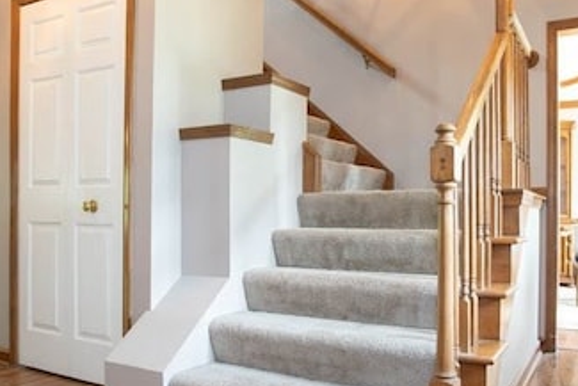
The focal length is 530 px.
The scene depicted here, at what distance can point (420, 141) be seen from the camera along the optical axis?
3.63 meters

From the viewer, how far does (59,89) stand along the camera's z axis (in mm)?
2996

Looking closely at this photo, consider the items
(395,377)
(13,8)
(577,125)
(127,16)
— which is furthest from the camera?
(577,125)

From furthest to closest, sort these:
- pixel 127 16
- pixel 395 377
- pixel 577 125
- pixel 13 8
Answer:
pixel 577 125 → pixel 13 8 → pixel 127 16 → pixel 395 377

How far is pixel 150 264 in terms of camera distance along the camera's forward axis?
254 cm

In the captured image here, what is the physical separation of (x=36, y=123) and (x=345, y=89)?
2036mm

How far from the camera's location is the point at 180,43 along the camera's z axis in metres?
2.68

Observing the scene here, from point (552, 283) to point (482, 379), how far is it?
1.68 meters

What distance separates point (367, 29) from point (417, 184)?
4.06ft

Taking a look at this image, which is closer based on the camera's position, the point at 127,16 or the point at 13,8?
the point at 127,16

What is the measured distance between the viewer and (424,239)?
7.71 feet

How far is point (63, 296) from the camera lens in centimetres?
292

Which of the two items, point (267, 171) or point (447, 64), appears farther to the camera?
point (447, 64)

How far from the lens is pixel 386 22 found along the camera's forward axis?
3.84 meters

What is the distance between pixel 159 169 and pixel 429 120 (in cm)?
194

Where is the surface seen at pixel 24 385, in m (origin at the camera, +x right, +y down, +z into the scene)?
(-1.30, 0.96, 2.80)

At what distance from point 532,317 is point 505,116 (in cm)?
115

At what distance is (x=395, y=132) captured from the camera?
373cm

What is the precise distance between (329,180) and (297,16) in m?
1.77

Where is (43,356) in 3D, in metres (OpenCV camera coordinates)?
(-1.30, 0.89, 3.01)

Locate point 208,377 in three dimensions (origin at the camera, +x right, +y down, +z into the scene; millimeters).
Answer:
(-308, 743, 2150)

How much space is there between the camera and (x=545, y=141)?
3140 millimetres

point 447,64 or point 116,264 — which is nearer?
point 116,264
